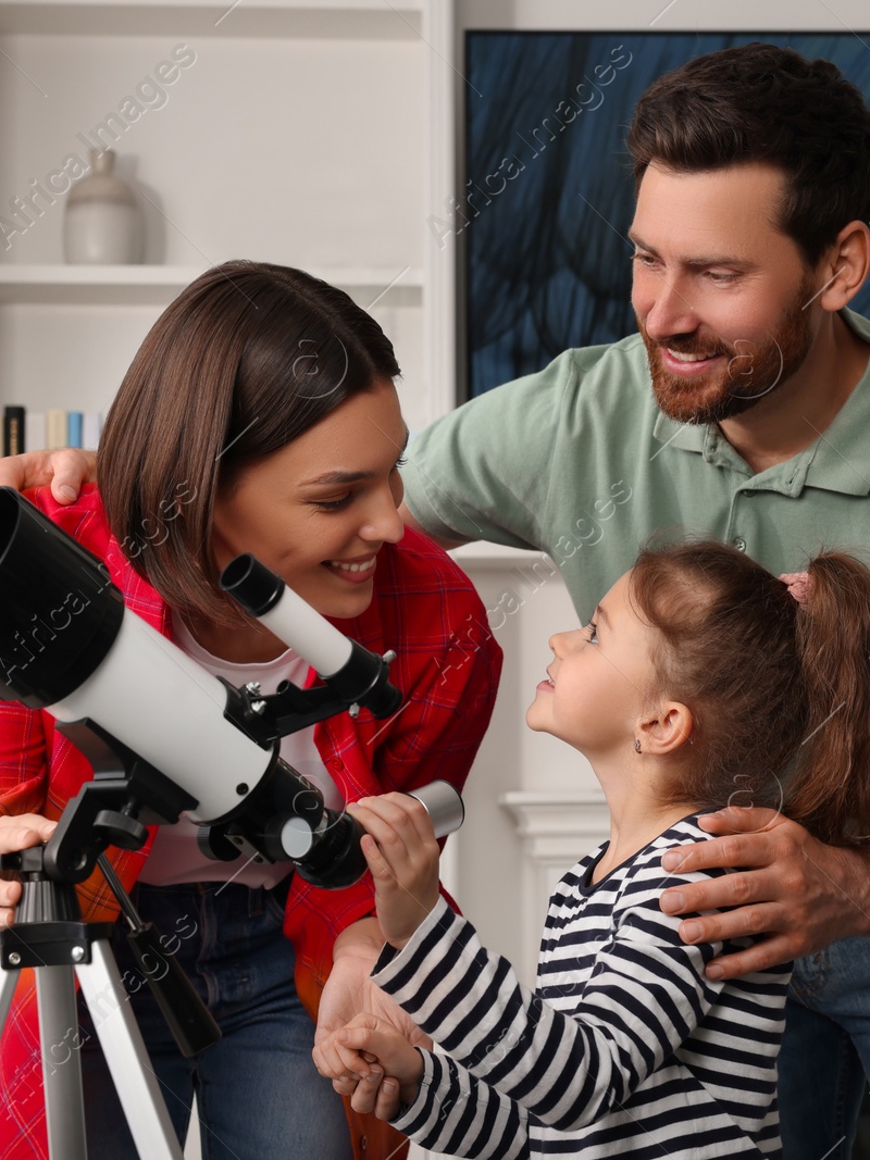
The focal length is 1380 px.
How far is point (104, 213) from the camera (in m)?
2.648
